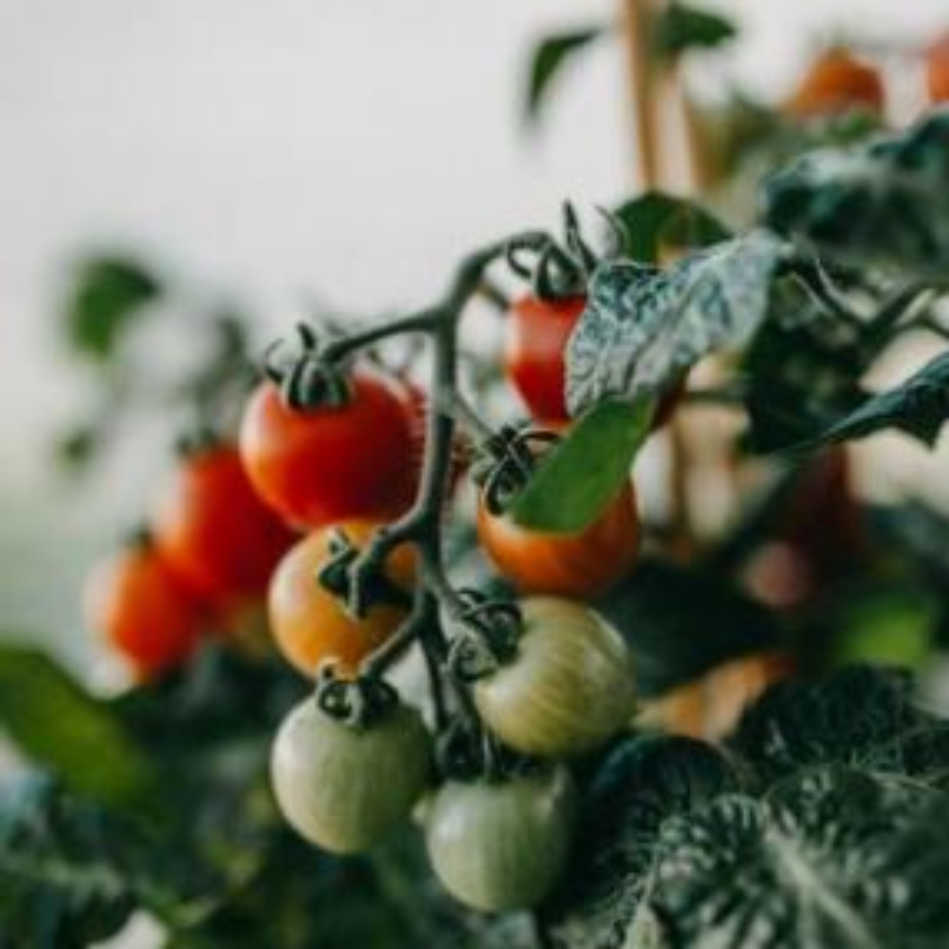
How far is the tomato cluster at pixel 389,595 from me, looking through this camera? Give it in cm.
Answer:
42.4 cm
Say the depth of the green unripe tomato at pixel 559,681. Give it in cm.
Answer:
40.2 cm
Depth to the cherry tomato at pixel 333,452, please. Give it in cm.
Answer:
42.7 cm
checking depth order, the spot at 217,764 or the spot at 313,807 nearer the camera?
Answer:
the spot at 313,807
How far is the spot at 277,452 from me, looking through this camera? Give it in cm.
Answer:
42.9 cm
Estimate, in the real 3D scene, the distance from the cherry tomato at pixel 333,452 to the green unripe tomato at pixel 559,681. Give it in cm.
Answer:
5.7 cm
